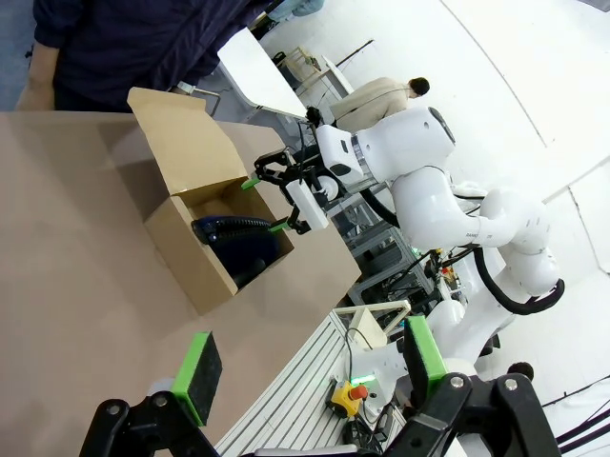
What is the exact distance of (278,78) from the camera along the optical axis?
1.547 m

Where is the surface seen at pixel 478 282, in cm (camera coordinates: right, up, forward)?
(136.9, -38.4, 247.9)

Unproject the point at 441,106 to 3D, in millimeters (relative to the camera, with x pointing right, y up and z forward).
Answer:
(1634, 1529, 3736)

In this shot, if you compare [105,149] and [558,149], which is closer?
[105,149]

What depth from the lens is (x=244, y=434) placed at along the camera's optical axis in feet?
2.026

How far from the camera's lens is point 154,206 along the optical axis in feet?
1.868

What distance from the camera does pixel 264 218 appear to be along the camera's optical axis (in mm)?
714

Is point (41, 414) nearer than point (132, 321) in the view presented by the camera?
Yes

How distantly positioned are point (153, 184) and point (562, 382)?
11.173 ft

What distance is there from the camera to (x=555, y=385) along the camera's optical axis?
7.610 ft

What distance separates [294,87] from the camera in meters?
4.257

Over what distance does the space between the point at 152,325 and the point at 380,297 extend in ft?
8.332

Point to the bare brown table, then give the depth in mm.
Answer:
[86,314], 377 mm

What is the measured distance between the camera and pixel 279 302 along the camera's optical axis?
2.380 feet

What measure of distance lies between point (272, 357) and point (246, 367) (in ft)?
0.239

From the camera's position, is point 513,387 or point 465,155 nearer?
point 513,387

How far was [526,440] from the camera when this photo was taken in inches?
2.49

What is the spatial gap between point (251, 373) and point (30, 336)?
365 mm
